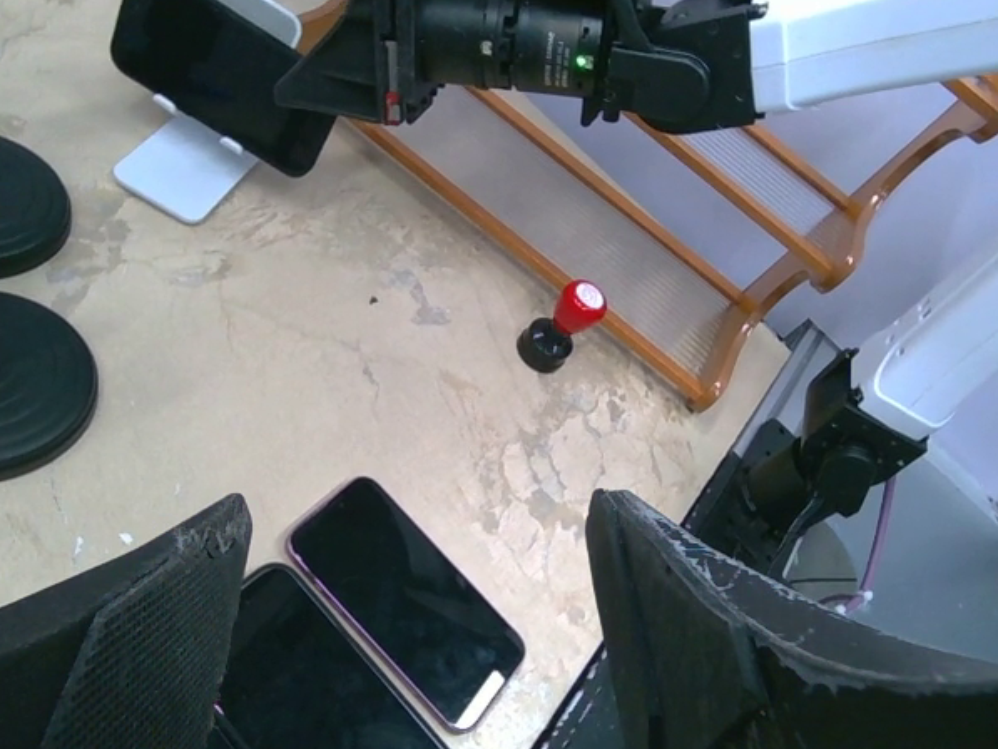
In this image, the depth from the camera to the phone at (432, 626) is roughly 16.0 in.
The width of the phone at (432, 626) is 2.6 in.
